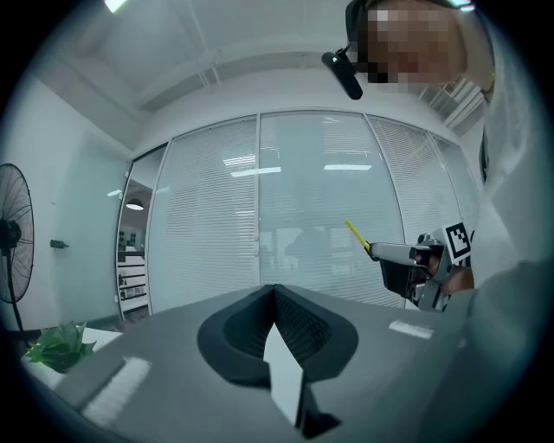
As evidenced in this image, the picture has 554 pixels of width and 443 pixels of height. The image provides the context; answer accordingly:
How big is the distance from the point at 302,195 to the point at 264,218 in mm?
312

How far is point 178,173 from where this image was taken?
1.065 metres

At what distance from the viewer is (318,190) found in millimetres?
893

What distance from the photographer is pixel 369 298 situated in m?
0.710

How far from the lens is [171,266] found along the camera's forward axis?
0.877 m

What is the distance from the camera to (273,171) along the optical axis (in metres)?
0.955

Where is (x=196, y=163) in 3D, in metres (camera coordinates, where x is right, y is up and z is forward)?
(-0.777, 0.540, 1.064)

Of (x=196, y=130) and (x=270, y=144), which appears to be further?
(x=196, y=130)

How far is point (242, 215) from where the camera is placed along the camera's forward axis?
904 millimetres

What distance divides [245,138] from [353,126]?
105.1 cm

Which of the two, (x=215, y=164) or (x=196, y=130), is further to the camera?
(x=196, y=130)

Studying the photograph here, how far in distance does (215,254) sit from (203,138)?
1.204 m

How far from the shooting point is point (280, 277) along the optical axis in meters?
0.794

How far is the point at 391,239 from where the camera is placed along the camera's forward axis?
30.50 inches

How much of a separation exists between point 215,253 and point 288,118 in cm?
137.0

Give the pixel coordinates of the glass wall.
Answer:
(303, 217)

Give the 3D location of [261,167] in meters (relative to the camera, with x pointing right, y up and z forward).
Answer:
(-0.126, 0.417, 0.972)

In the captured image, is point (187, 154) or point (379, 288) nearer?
point (379, 288)
